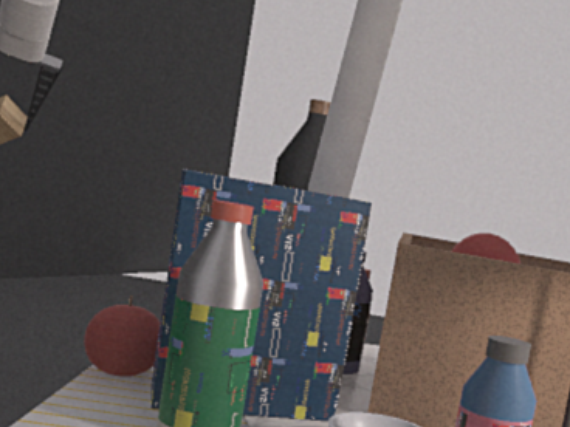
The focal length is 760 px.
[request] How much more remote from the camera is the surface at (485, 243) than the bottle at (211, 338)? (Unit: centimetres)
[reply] 24.9
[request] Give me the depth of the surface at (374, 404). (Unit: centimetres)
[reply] 70.2
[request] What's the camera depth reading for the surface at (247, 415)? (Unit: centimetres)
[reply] 66.7
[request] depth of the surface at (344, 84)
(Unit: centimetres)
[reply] 78.9
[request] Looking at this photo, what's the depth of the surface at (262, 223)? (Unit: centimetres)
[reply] 65.7
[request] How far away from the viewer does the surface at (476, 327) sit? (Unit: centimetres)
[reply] 68.5
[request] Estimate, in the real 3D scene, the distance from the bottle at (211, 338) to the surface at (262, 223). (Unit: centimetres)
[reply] 12.9
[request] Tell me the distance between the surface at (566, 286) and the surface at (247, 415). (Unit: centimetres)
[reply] 31.1
